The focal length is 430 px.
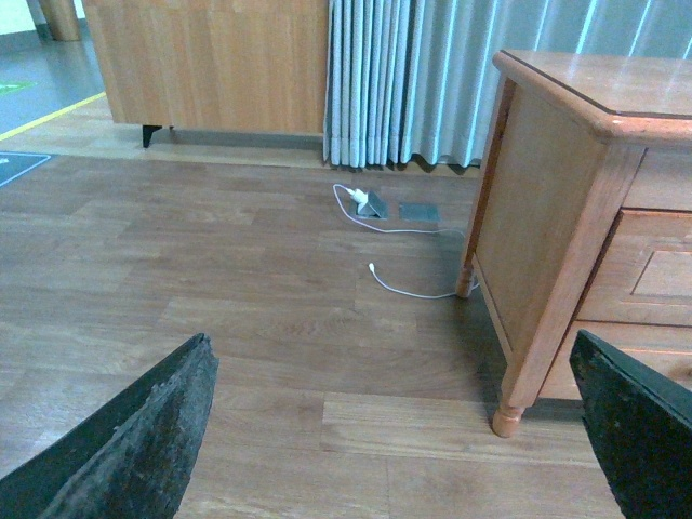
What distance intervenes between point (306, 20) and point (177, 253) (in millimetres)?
919

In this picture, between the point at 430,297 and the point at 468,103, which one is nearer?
the point at 430,297

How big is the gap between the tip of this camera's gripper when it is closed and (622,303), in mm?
522

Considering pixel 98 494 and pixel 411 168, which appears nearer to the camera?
pixel 98 494

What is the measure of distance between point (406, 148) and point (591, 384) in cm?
162.6

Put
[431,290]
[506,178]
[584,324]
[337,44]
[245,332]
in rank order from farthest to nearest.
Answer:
1. [337,44]
2. [431,290]
3. [245,332]
4. [506,178]
5. [584,324]

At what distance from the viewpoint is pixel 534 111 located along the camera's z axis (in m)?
0.602

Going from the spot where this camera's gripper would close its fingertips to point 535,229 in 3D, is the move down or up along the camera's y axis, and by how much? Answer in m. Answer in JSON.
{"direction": "up", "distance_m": 0.067}

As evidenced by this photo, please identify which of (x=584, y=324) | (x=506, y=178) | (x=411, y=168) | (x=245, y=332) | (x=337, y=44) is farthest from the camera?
(x=411, y=168)

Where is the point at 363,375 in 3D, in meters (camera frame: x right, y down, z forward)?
(0.034, 0.206, 0.807)

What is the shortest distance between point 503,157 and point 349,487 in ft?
1.948

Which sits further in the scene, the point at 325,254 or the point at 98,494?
the point at 325,254

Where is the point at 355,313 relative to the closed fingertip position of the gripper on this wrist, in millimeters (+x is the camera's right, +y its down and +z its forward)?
(11, 87, 859)

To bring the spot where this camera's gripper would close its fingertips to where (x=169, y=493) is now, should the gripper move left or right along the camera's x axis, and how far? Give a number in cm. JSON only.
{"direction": "left", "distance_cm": 4.5}

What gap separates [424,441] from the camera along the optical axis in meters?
0.691

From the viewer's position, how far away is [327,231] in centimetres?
124.7

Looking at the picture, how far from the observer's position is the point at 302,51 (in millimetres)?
1515

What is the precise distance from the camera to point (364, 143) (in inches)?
62.82

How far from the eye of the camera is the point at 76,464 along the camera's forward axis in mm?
63

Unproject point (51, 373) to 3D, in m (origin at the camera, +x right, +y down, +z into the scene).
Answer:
(-0.542, 0.199, 0.787)

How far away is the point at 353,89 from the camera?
1.471 meters

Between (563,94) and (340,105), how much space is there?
1141 millimetres

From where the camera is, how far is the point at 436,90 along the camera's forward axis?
1517mm

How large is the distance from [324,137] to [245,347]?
980mm

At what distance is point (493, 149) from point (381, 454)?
22.18 inches

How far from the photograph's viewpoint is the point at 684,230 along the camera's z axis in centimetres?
45.4

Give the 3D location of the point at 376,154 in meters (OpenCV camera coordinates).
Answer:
(0.118, -0.422, 1.632)
